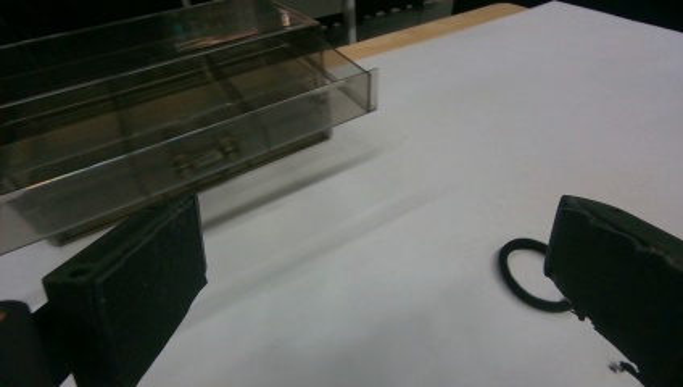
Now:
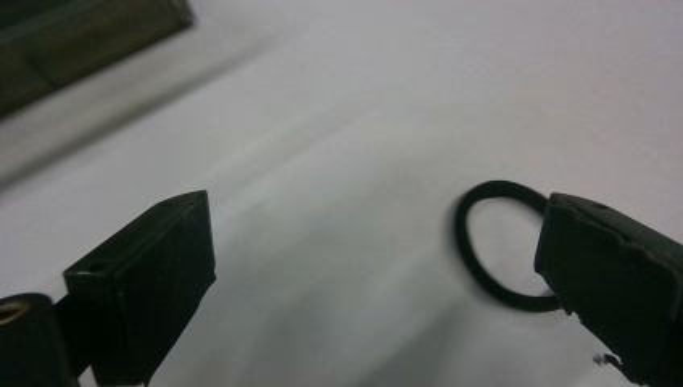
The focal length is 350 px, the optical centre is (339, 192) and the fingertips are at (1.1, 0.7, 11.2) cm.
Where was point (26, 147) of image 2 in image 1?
[233, 199]
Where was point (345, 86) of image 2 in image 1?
[426, 179]
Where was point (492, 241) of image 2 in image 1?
[524, 273]
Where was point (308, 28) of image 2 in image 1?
[402, 144]
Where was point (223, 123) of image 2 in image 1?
[350, 195]
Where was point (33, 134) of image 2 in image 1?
[236, 192]
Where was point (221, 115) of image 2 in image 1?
[349, 191]
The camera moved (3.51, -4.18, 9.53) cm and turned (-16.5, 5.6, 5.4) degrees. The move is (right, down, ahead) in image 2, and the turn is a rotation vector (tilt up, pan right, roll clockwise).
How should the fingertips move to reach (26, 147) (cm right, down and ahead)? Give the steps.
Match in image 1: (233, 199)
Lens distortion: small
With the camera's turn undone = (233, 199) rotated by (16.5, -5.6, -5.4) degrees = (186, 107)
Shift in x = 186 - 26 = 160 px
Pixels from centre = 186 - 339 = -153 px
Depth = (focal length * move right - pixels from centre * move ahead) / shift = (350 * 3.51 - (-153) * 9.53) / 160 = (1228.5 - (-1458.09)) / 160 = 2686.59 / 160 = 16.8 cm
Right of the camera ~ -15.2 cm
Down from the camera ~ -2.2 cm
From the fingertips = (right, down, depth) - fingertips = (-15.2, -2.2, 16.8) - (1.1, 0.7, 11.2) = (-16.3, -2.9, 5.6) cm
Would the fingertips close on that exact spot? no
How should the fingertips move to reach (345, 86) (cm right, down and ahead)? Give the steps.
Match in image 1: (426, 179)
Lens distortion: small
With the camera's turn undone = (426, 179) rotated by (16.5, -5.6, -5.4) degrees = (388, 68)
Shift in x = 388 - 345 = 43 px
Pixels from centre = 388 - 339 = 49 px
Depth = (focal length * move right - pixels from centre * move ahead) / shift = (350 * 3.51 - 49 * 9.53) / 43 = (1228.5 - 466.97) / 43 = 761.53 / 43 = 17.7 cm
Right of the camera = (x - centre x) * depth / focal length = (345 - 339) * 17.7 / 350 = 0.3 cm
Down from the camera = (y - centre y) * depth / focal length = (86 - 192) * 17.7 / 350 = -5.4 cm
From the fingertips = (right, down, depth) - fingertips = (0.3, -5.4, 17.7) - (1.1, 0.7, 11.2) = (-0.8, -6.1, 6.5) cm
Would the fingertips close on that exact spot? no
